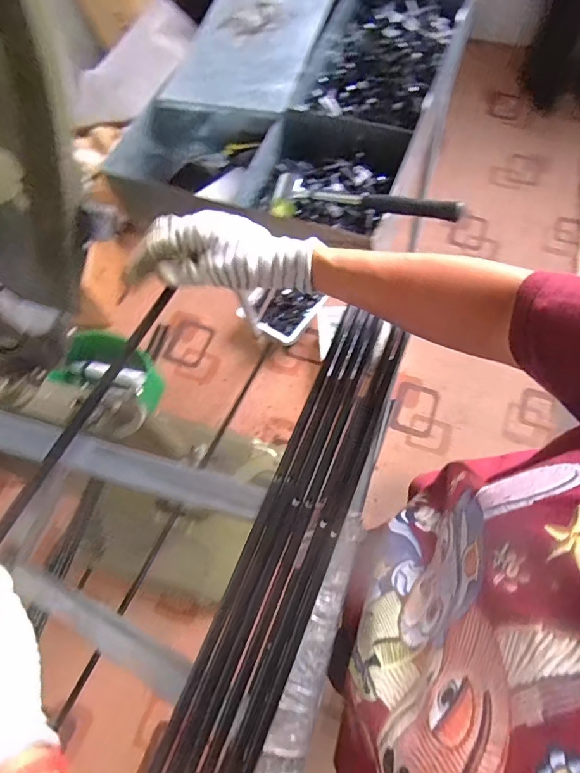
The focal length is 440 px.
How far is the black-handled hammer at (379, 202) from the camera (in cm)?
58.1
